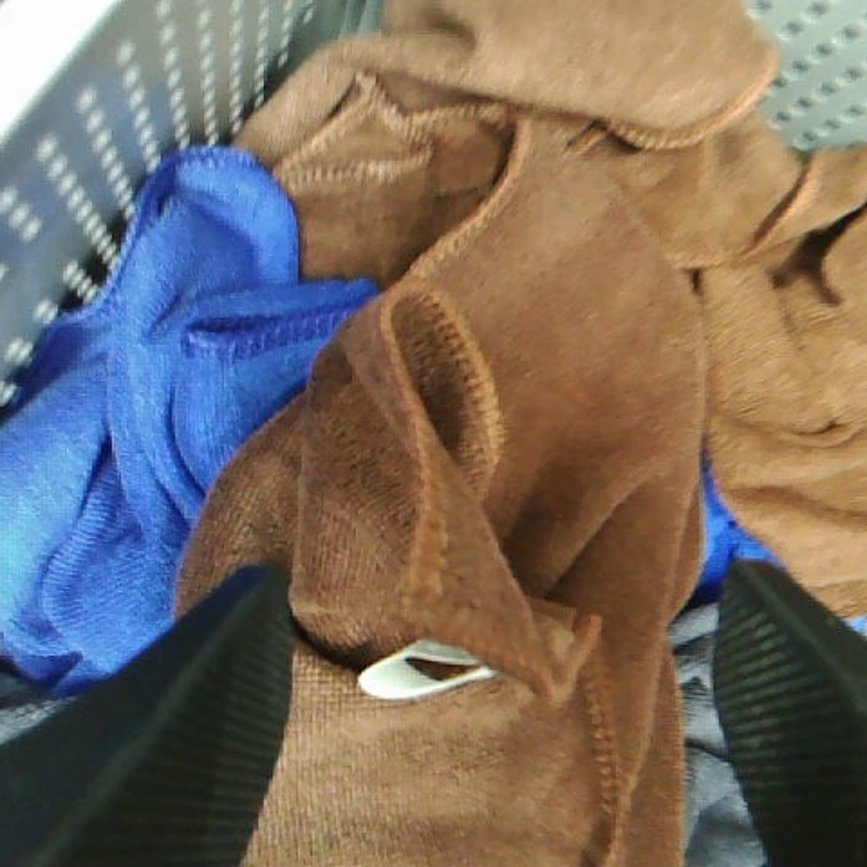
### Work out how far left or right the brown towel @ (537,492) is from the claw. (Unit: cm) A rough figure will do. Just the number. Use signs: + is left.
-1

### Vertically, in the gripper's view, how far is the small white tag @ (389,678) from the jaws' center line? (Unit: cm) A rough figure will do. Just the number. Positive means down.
3

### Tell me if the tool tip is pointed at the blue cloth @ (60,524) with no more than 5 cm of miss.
no

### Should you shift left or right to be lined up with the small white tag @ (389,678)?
left

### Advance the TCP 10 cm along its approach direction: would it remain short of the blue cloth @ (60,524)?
no

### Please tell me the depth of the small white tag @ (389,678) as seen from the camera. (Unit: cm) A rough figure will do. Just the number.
16

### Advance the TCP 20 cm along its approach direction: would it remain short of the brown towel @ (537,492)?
no

